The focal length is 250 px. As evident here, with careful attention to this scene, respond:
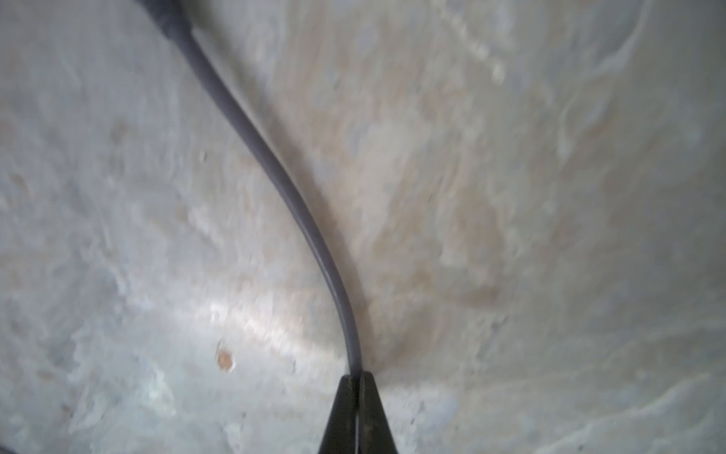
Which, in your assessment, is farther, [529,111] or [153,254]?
[153,254]

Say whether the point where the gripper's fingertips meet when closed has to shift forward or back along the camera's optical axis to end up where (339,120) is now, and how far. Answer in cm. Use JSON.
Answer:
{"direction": "back", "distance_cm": 1.8}

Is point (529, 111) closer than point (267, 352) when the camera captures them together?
Yes

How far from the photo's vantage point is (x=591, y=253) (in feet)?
0.270

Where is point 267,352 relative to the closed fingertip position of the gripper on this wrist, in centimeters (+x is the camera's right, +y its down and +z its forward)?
(-3.4, -0.9, 0.6)

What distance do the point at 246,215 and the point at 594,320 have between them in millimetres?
126

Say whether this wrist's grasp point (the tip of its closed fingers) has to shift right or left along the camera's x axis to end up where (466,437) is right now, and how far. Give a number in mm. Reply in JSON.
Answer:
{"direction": "right", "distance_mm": 48}

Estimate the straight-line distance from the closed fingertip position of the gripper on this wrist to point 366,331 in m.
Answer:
0.019

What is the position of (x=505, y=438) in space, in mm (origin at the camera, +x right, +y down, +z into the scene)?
(64, 76, 105)

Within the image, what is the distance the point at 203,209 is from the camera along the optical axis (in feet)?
0.288

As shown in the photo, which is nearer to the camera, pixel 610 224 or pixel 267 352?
pixel 610 224

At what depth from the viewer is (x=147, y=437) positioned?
120 millimetres

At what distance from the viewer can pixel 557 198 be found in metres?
0.079

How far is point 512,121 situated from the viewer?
74 millimetres

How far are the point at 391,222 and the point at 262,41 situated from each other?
6.3cm

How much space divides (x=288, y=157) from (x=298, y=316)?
0.054m

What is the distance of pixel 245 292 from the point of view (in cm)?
9.5

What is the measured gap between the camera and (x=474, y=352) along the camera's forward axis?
3.74 inches

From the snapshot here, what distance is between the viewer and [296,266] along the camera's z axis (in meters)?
0.091

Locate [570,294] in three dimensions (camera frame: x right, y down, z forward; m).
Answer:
(0.075, 0.017, 0.086)

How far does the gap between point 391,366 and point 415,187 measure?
6.4 centimetres

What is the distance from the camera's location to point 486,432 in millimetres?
105

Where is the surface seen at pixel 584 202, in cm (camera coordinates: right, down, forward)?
(7.2, -1.1, 7.8)

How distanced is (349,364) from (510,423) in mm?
70

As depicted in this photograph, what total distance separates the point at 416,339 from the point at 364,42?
9.2 centimetres
